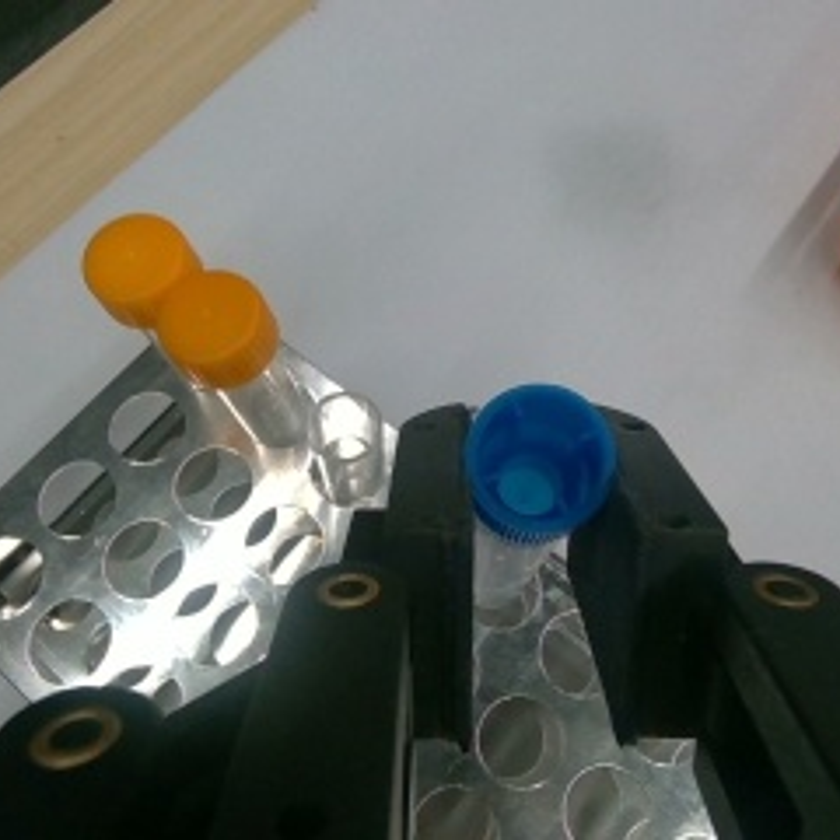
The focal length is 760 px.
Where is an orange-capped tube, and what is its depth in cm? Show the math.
Position in the image: (218, 320)
Edges: (214, 388), (276, 327)
Size in the image = √((276 − 214)² + (388 − 327)²) = 87 px
Actual size ≈ 1.7 cm
Distance = focal length × actual size / size in the image = 760 × 1.7 / 87 = 14.9 cm
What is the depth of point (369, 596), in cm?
7.2
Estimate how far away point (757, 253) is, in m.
0.298
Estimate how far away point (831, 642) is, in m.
0.064
